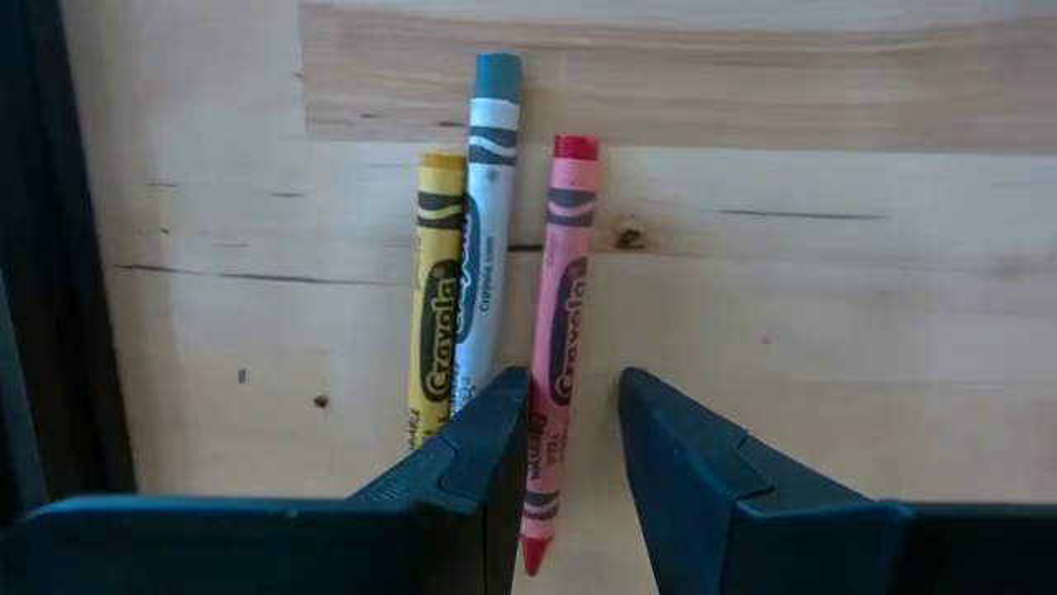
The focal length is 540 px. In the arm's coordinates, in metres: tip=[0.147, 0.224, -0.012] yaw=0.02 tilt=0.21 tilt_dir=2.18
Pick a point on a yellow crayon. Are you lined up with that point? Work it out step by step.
Yellow crayon: pixel (441, 171)
Spot straight below the gripper: (581, 395)
Gap right in the image ~ -0.026 m
Gap up in the image ~ 0.045 m
Image right, in the arm's axes = (cos(yaw), sin(yaw)) = (cos(0.02), sin(0.02)) = (1.000, 0.020)
Image up, in the arm's axes = (-sin(yaw), cos(yaw)) = (-0.020, 1.000)
Move = gap right * image right + gap up * image up = -0.026 * (1.000, 0.020) + 0.045 * (-0.020, 1.000) = (-0.027, 0.044) m
Target = tip + move = (0.147, 0.224) + (-0.027, 0.044) = (0.120, 0.268) m
Length of the move = sqrt((-0.027)**2 + 0.044**2) = 0.052 m
Lined up (within 0.02 m)? 0.052 >= 0.02, so no
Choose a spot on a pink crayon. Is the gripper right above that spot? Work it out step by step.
Pink crayon: pixel (573, 166)
Spot straight below the gripper: (581, 395)
Gap right in the image ~ -0.002 m
Gap up in the image ~ 0.045 m
Image right, in the arm's axes = (cos(yaw), sin(yaw)) = (cos(0.02), sin(0.02)) = (1.000, 0.020)
Image up, in the arm's axes = (-sin(yaw), cos(yaw)) = (-0.020, 1.000)
Move = gap right * image right + gap up * image up = -0.002 * (1.000, 0.020) + 0.045 * (-0.020, 1.000) = (-0.003, 0.045) m
Target = tip + move = (0.147, 0.224) + (-0.003, 0.045) = (0.144, 0.269) m
Length of the move = sqrt((-0.003)**2 + 0.045**2) = 0.045 m
Lined up (within 0.02 m)? 0.045 >= 0.02, so no
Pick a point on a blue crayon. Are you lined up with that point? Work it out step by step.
Blue crayon: pixel (497, 83)
Spot straight below the gripper: (581, 395)
Gap right in the image ~ -0.015 m
Gap up in the image ~ 0.059 m
Image right, in the arm's axes = (cos(yaw), sin(yaw)) = (cos(0.02), sin(0.02)) = (1.000, 0.020)
Image up, in the arm's axes = (-sin(yaw), cos(yaw)) = (-0.020, 1.000)
Move = gap right * image right + gap up * image up = -0.015 * (1.000, 0.020) + 0.059 * (-0.020, 1.000) = (-0.016, 0.059) m
Target = tip + move = (0.147, 0.224) + (-0.016, 0.059) = (0.131, 0.283) m
Length of the move = sqrt((-0.016)**2 + 0.059**2) = 0.061 m
Lined up (within 0.02 m)? 0.061 >= 0.02, so no
